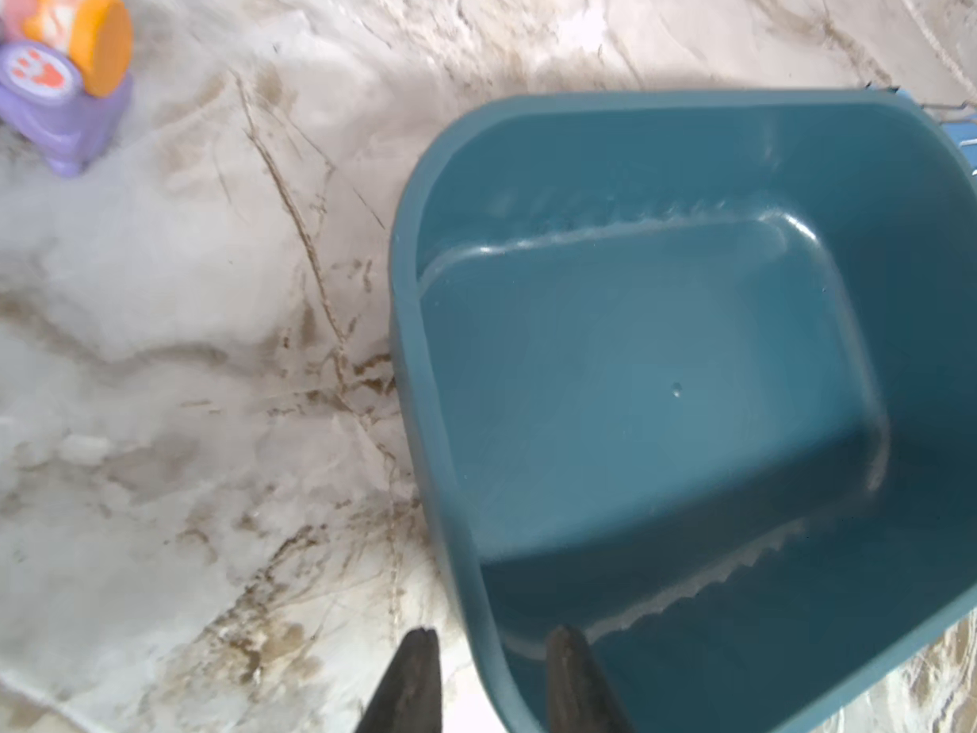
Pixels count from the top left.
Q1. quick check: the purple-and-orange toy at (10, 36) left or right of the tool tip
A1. Left

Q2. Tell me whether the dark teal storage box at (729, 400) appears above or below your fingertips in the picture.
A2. Above

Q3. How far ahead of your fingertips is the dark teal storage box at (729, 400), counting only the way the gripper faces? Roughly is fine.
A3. Around 13 cm

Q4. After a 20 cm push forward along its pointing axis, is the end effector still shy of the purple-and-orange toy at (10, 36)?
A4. No

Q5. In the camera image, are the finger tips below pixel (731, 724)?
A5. No

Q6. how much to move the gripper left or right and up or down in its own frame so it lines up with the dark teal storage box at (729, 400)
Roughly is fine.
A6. Right: 10 cm / down: 3 cm

